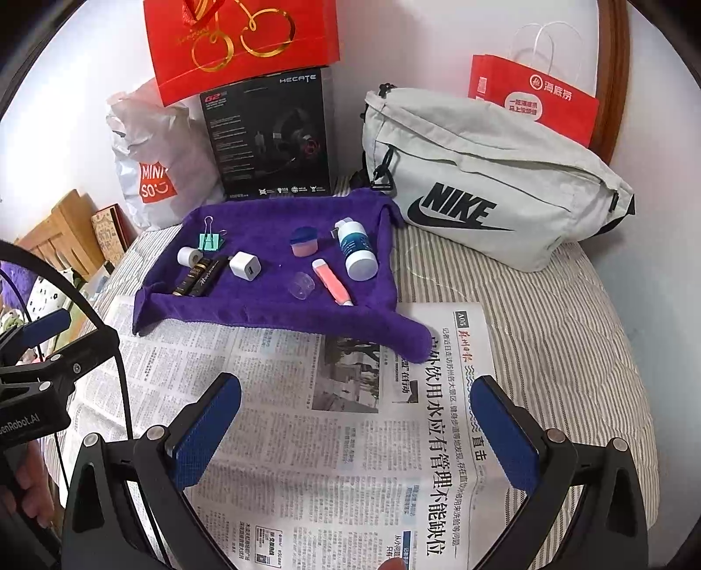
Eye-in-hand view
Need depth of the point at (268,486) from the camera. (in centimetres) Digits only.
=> 17.8
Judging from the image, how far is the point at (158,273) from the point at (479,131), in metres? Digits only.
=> 0.484
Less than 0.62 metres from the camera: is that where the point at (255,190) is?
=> Yes
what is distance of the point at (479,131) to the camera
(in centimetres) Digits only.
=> 28.0
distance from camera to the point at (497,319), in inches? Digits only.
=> 11.1
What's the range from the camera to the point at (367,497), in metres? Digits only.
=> 0.173
